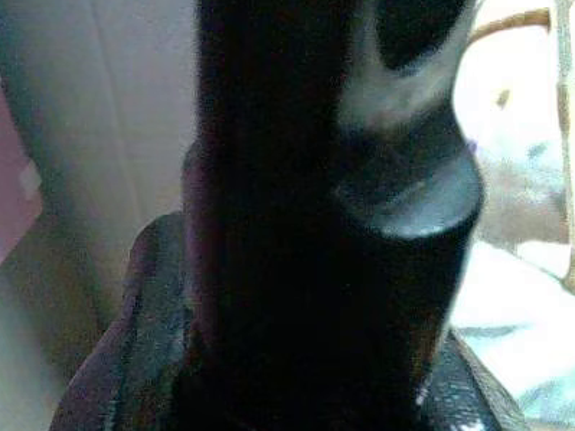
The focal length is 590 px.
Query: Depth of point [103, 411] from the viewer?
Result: ~0.057 m
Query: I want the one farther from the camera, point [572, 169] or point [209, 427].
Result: point [572, 169]
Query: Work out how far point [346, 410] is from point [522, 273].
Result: ~1.242 m
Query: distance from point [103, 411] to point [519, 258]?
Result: ~1.282 m
